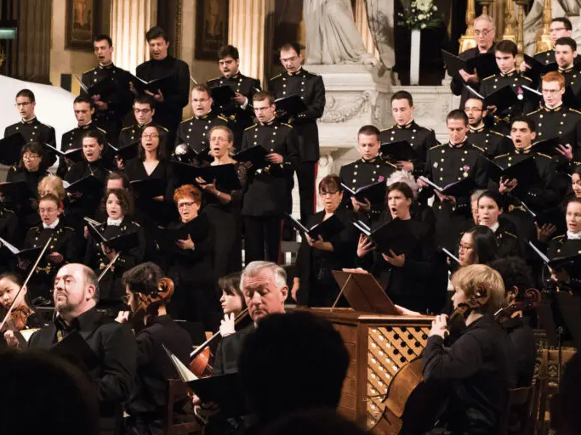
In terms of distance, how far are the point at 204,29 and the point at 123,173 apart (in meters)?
9.13

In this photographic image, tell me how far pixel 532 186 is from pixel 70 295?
3.72m

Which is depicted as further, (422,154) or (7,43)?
(7,43)

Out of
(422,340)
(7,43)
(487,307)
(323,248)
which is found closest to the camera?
(487,307)

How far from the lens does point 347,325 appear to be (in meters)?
6.45

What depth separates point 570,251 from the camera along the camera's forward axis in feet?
25.2

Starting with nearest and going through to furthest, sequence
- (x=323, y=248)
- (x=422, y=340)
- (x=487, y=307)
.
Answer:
(x=487, y=307) → (x=422, y=340) → (x=323, y=248)

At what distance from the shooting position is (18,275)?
28.0ft

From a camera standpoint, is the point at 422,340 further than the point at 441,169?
No

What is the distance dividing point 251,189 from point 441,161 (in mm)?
1184

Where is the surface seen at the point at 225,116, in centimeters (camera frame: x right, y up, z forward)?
(-42, 66, 992)

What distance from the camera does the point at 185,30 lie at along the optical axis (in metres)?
17.8

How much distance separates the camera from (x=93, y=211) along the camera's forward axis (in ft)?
30.6

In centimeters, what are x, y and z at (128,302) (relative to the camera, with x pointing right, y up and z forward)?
(-64, -34, 603)

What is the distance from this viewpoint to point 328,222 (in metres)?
8.65

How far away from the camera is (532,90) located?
919 centimetres

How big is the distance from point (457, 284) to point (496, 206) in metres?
2.60

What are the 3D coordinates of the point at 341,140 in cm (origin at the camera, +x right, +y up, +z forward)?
(42, 64, 1251)

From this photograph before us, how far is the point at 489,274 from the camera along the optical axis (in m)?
5.31

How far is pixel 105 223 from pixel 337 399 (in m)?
5.75

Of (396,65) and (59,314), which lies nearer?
(59,314)

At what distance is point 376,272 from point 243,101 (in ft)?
5.47

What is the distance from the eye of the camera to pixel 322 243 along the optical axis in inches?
337
